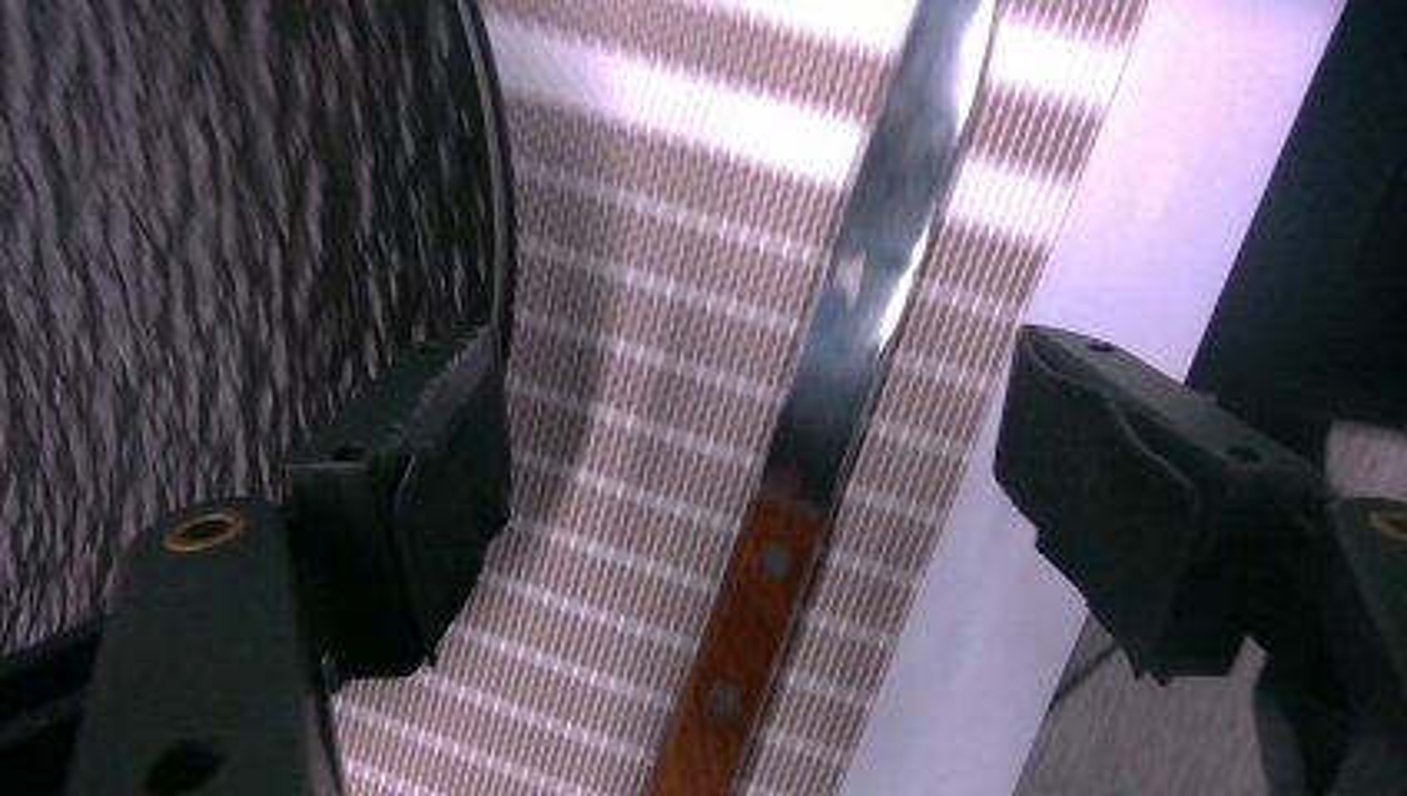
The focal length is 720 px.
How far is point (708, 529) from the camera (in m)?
0.14
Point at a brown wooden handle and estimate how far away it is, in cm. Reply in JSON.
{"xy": [784, 529], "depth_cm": 13.1}
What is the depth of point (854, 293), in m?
0.13
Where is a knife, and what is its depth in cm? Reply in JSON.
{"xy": [924, 114], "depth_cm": 11.9}
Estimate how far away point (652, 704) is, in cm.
14.2
